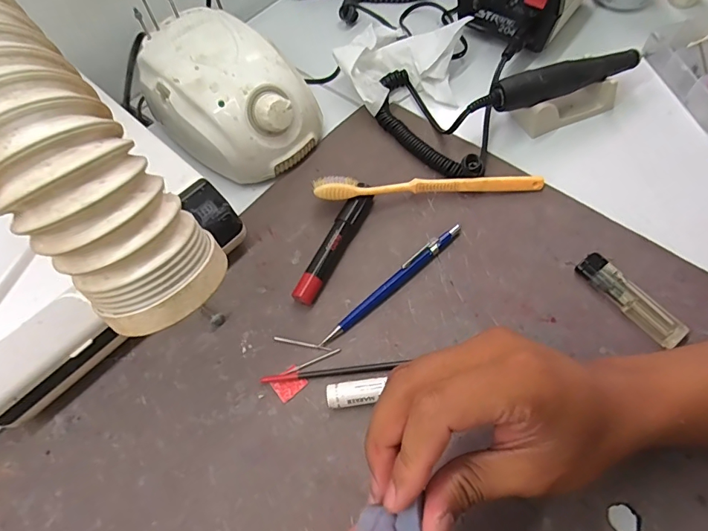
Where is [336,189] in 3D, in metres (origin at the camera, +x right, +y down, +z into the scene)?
(-0.013, -0.059, 0.345)

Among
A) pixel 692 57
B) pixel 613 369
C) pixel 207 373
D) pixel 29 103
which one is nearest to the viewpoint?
pixel 29 103

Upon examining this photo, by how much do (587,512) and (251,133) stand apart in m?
0.347

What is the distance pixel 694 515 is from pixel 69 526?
14.73 inches

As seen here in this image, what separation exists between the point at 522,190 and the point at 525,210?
17mm

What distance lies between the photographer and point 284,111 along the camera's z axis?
345mm

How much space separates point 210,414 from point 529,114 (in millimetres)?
346

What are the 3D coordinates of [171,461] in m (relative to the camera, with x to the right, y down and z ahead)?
(-0.115, 0.125, 0.292)

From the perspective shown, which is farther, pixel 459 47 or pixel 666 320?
pixel 459 47

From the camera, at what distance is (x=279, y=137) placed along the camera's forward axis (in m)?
0.365

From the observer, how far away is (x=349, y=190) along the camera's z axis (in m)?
0.345

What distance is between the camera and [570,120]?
391 mm

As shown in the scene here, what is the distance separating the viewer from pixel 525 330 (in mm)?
304

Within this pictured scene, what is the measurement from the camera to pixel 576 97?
0.392m

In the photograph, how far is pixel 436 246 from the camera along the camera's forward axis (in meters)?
0.332

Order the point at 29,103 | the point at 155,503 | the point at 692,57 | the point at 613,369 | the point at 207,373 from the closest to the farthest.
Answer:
the point at 29,103, the point at 613,369, the point at 155,503, the point at 207,373, the point at 692,57

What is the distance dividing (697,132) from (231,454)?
0.464 m

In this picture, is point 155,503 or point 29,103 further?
point 155,503

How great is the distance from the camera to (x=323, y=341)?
12.42 inches

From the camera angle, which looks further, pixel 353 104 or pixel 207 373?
pixel 353 104

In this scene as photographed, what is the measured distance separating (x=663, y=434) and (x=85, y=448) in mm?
339

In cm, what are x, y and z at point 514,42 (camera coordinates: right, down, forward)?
(14.9, -20.7, 39.6)

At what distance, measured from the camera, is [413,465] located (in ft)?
0.561
